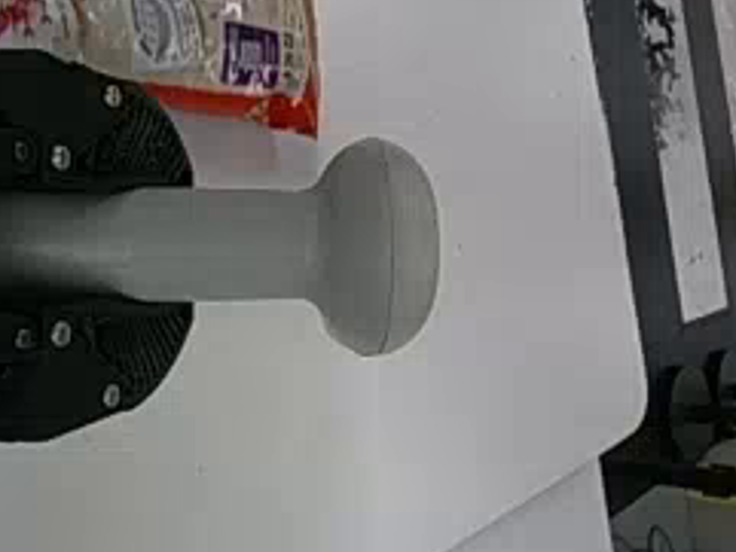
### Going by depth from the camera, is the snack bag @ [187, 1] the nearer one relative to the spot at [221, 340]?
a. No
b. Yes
b.

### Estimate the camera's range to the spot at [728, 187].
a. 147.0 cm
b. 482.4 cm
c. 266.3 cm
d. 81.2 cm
c.

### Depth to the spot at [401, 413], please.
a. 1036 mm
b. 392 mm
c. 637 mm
b.

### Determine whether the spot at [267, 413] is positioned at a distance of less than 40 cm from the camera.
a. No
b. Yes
b.

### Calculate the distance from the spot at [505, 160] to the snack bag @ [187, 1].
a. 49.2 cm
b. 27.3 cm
b.

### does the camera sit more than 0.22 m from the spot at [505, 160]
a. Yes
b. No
a.

